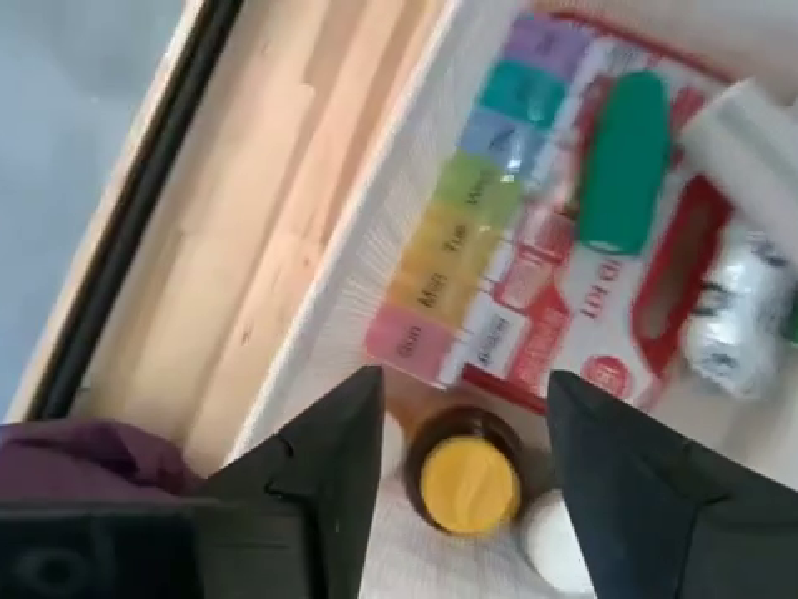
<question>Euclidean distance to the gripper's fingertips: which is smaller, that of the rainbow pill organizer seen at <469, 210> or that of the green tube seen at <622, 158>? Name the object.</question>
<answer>the rainbow pill organizer</answer>
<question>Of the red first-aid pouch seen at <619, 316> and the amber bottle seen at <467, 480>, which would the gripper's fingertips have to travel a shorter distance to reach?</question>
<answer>the amber bottle</answer>
